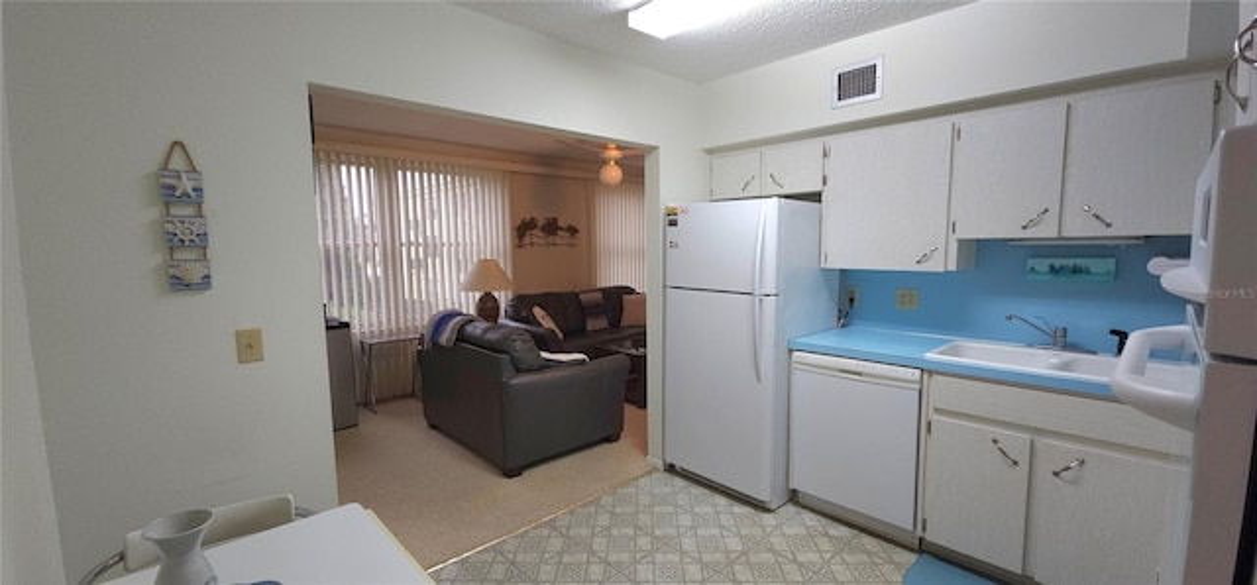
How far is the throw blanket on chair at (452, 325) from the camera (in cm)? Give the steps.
Endpoints: (459, 310), (425, 347)
Physical span ≈ 36.1 cm
Span in the image = sqrt((459 - 425)^2 + (347 - 310)^2) = 50 px
Focal length ≈ 520 px
Distance from the camera = focal length * physical span / span in the image = 520 * 36.1 / 50 = 375.4 cm
